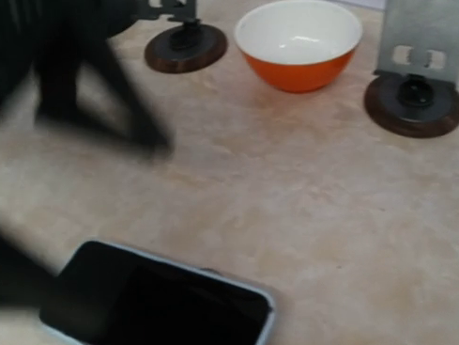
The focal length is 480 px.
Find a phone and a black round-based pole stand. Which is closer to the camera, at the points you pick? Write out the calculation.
Phone: at (188, 327), depth ≈ 28.6 cm
Black round-based pole stand: at (190, 47), depth ≈ 50.1 cm
Depths: 28.6 < 50.1
Closer to the camera: phone
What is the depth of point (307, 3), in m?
0.457
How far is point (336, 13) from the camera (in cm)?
44.6
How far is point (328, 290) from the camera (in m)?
0.319
